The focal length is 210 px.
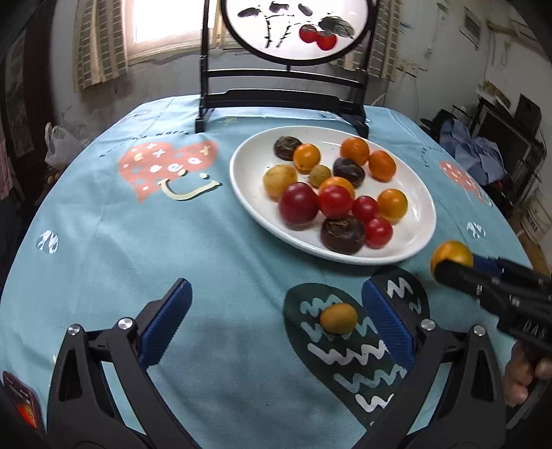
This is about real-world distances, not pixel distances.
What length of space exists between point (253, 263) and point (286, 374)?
0.095 m

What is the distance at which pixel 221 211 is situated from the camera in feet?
0.703

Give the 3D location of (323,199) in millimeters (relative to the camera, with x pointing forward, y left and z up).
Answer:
(177, -40, 17)

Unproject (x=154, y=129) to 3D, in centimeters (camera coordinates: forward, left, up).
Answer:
(35.2, 24.8, 18.3)

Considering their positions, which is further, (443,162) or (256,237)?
(443,162)

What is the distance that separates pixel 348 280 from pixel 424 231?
0.105 m

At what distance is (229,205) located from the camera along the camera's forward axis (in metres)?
0.224

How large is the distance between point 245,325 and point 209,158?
0.752 feet

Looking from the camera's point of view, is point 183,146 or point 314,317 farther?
point 183,146

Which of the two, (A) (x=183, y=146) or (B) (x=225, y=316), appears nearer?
(B) (x=225, y=316)

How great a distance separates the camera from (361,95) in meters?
0.393

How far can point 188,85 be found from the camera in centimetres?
83.4

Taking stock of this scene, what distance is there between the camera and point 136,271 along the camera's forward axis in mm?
156

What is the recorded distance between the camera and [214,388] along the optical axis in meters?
0.107

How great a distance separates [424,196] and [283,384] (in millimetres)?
265

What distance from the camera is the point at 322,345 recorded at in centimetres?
13.4

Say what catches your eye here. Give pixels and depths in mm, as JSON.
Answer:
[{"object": "black wooden stand", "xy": [283, 100], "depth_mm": 406}, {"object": "white plate", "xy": [417, 238], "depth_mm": 185}, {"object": "small yellow fruit", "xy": [339, 318], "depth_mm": 135}, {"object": "tablecloth", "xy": [104, 242], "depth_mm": 167}]

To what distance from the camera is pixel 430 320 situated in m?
0.063
